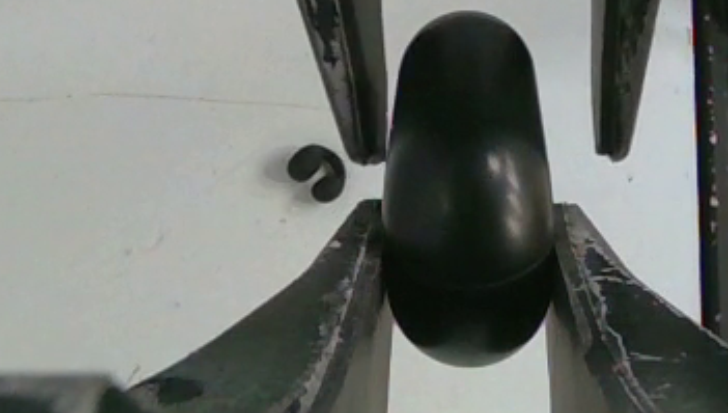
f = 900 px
How far away does the point at (351, 200) sit from the point where this was shot, in cm? -> 40.4 centimeters
How far is the point at (668, 366) from where the picture was taken, in cm? -> 7.9 centimeters
Depth reading at the point at (654, 121), in cm? -> 42.5 centimeters
how much deeper in the frame is the point at (50, 268) than the point at (426, 254)
Report lengths in cm. -> 27.0 centimeters
